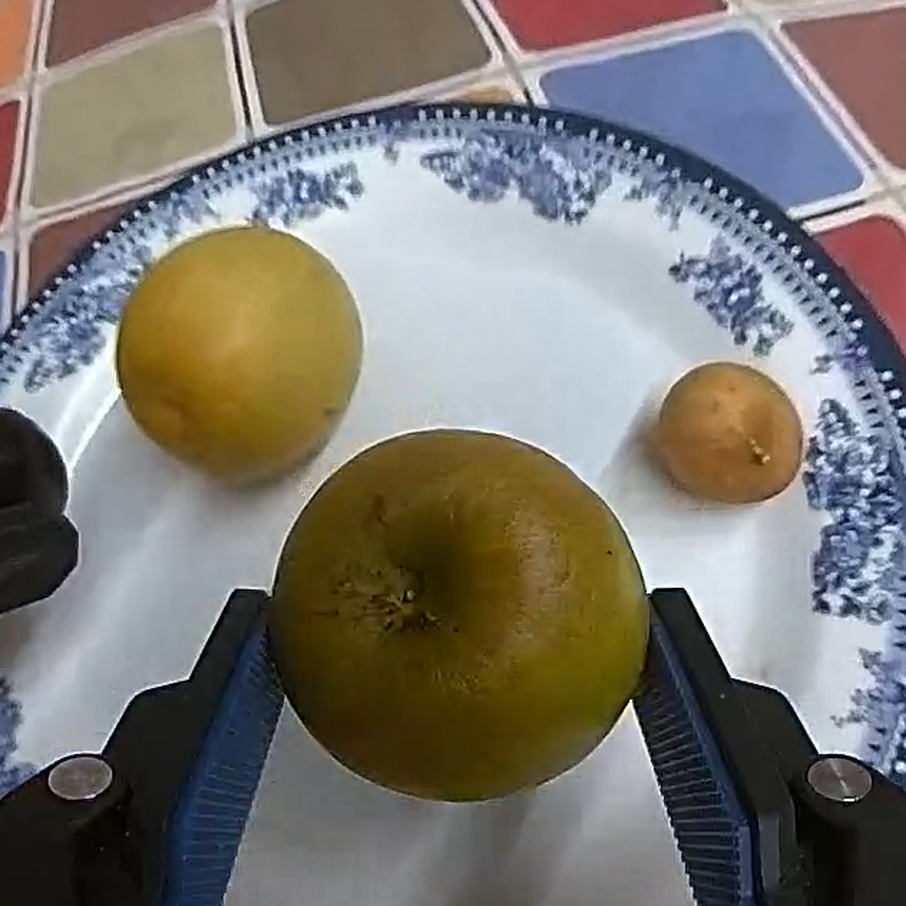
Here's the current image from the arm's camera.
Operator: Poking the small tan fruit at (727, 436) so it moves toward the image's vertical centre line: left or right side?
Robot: Right
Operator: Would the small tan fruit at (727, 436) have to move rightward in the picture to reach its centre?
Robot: No
